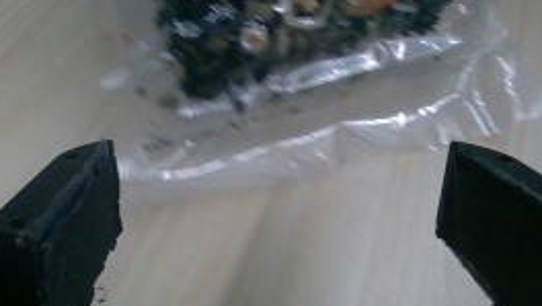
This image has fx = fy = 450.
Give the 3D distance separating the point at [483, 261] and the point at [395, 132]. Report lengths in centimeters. 12.7
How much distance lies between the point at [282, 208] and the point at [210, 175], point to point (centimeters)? 3.2
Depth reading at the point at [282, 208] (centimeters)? 18.2
